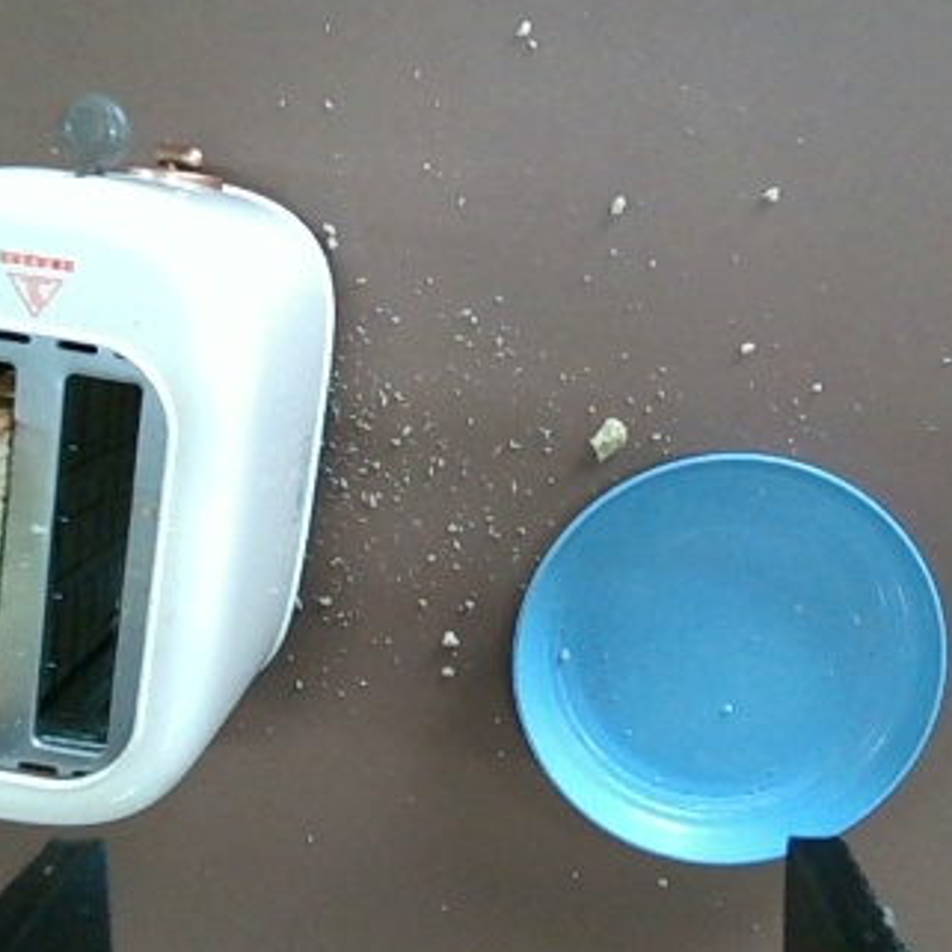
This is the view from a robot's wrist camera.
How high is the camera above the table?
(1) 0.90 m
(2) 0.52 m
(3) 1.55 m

2

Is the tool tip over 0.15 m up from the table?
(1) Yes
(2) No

1

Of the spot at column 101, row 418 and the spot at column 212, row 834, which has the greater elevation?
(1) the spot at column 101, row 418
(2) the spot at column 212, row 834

1

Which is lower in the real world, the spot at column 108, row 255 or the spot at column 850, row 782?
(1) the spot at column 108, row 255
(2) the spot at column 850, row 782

2

